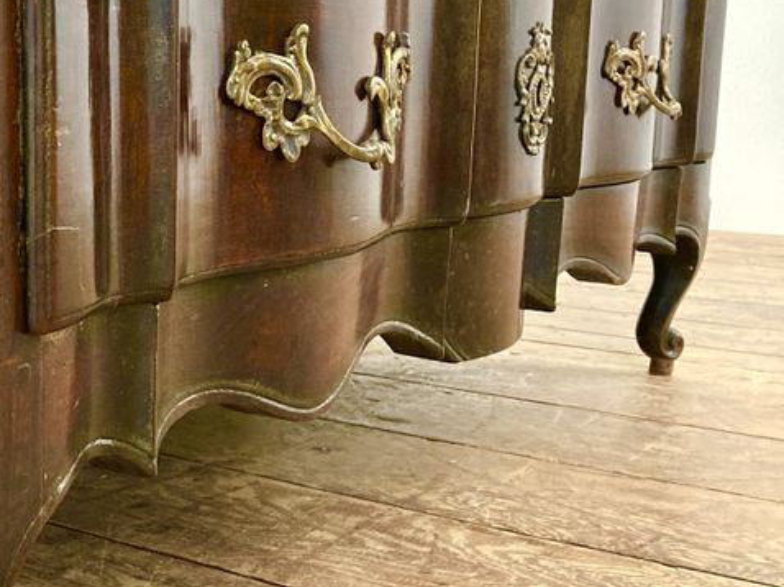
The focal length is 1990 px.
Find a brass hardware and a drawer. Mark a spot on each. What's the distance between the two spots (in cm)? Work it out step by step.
Brass hardware: pixel (310, 105), depth ≈ 108.6 cm
Drawer: pixel (210, 84), depth ≈ 104.3 cm
Offset across the image ≈ 5.6 cm
Depth offset = 108.6 - 104.3 = 4.3 cm
Total distance = √(offset across the image² + depth offset²) = √(5.6² + 4.3²) = 7.1 cm
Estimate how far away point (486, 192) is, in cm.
134.2
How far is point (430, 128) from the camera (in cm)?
128.0
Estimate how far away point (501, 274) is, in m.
1.404
